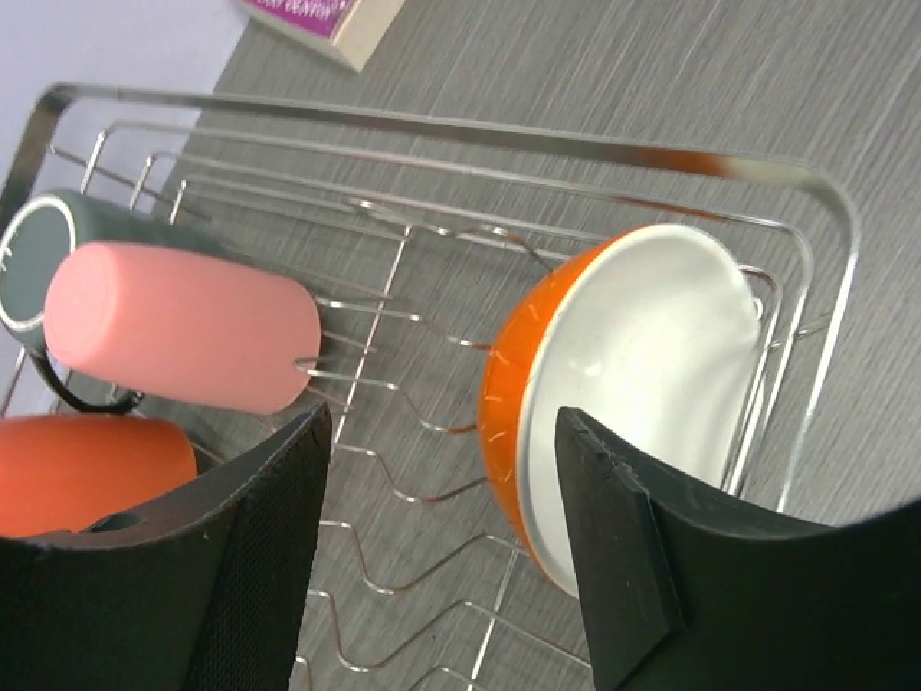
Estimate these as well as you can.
Measuring the pink cup's sideways offset from the gripper along the camera's left-to-right axis, is it negative or positive? negative
To make more packing room between the gripper and the pink cup, which direction should the pink cup be pushed, as seen from the camera, right or left? left
Suppose the wrist-camera picture is spun 180 degrees. Of the orange mug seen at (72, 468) or the pink cup, which ends up closer to the image's top? the orange mug
Should the gripper head left in the camera's view if it wants to get sideways closer to the orange mug? yes
